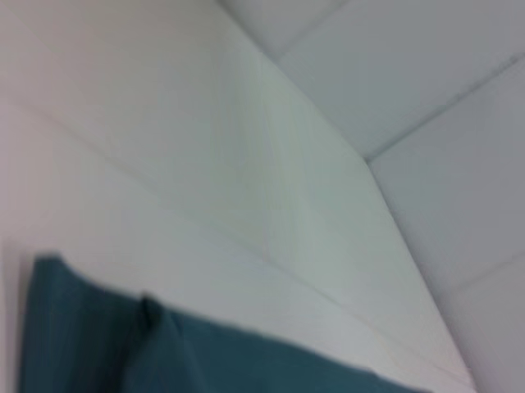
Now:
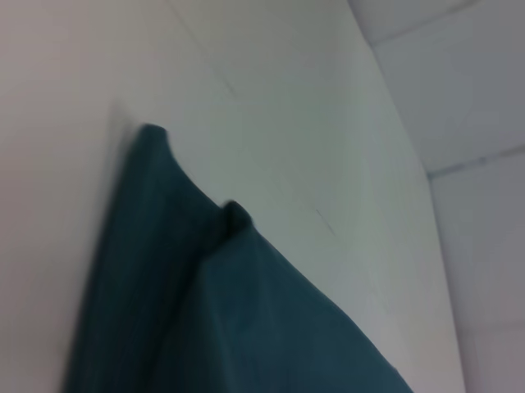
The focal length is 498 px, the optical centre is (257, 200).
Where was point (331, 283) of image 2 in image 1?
[284, 311]
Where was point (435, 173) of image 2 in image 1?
[372, 154]
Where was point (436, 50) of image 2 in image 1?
[332, 48]
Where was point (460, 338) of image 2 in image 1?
[439, 304]
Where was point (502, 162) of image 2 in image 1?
[426, 129]
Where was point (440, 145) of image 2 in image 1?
[366, 130]
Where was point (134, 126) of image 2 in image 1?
[29, 254]
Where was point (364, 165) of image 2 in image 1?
[293, 180]
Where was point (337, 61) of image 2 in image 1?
[238, 92]
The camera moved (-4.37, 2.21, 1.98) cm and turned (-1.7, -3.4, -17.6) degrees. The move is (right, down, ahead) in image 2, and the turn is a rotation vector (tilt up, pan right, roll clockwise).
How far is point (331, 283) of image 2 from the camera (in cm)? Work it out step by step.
Match in image 1: (284, 311)
Lens distortion: small
Without the rotation = (284, 311) rotated by (1.7, 3.4, 17.6) degrees = (280, 304)
Parallax in x = 280 - 331 = -51 px
Pixels from centre = 280 - 257 = 23 px
Depth = (focal length · move right - pixels from centre · move ahead) / parallax = (498 · (-4.37) - 23 · 1.98) / (-51) = (-2176.26 - 45.54) / (-51) = -2221.8 / (-51) = 43.6 cm
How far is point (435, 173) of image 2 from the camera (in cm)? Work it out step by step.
Match in image 1: (372, 154)
Lens distortion: small
Without the rotation = (372, 154) rotated by (1.7, 3.4, 17.6) degrees = (414, 181)
Parallax in x = 414 - 435 = -21 px
Pixels from centre = 414 - 257 = 157 px
Depth = (focal length · move right - pixels from centre · move ahead) / parallax = (498 · (-4.37) - 157 · 1.98) / (-21) = (-2176.26 - 310.86) / (-21) = -2487.12 / (-21) = 118.4 cm
